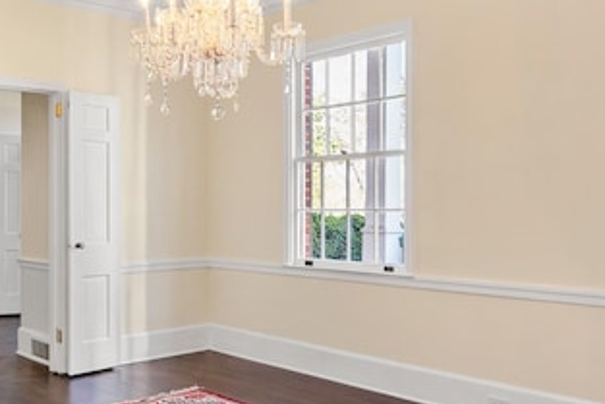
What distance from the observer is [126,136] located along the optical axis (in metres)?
5.86

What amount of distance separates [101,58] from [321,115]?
1.91 meters

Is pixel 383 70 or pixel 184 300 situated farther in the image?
pixel 184 300

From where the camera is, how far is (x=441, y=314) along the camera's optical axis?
4.77m

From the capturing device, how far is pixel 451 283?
4.72m

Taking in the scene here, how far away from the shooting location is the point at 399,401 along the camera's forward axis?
189 inches

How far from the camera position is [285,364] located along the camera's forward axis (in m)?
5.67

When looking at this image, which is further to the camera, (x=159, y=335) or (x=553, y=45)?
(x=159, y=335)

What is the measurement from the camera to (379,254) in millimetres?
5218

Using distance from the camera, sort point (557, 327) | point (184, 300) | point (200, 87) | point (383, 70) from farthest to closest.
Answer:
point (184, 300)
point (383, 70)
point (557, 327)
point (200, 87)

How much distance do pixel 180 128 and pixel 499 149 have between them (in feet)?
9.57

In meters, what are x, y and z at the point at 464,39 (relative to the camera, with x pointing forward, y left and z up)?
(4.68, -1.03, 1.05)

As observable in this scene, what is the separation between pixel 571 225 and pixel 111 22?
12.7 feet

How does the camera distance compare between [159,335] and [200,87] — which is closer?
[200,87]

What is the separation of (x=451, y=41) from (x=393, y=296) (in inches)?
70.3

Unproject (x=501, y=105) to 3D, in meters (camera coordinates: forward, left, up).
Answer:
(4.52, -1.22, 0.60)

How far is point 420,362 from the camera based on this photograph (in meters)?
4.84

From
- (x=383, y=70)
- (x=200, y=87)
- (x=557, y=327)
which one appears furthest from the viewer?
(x=383, y=70)

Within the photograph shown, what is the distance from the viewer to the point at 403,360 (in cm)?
493

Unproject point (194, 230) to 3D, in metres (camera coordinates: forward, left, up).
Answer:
(6.35, 1.02, -0.27)

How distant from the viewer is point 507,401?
440cm

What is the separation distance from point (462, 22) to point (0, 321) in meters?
6.17

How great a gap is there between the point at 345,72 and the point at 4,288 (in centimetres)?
538
